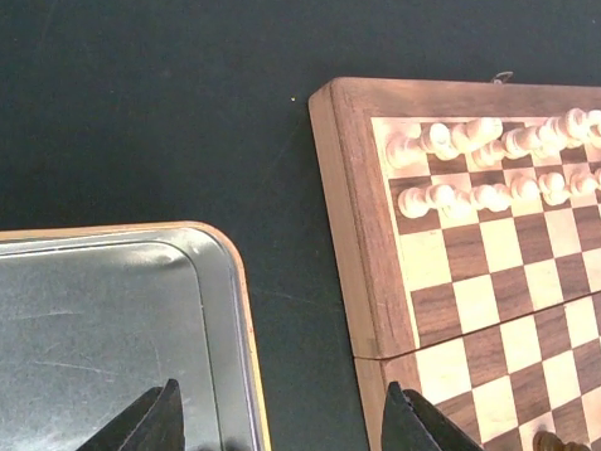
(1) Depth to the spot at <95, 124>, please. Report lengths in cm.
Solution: Somewhere near 21.4cm.
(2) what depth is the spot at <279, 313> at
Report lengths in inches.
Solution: 9.6in, roughly.
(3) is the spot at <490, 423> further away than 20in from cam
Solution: No
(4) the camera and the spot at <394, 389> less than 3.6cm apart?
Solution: No
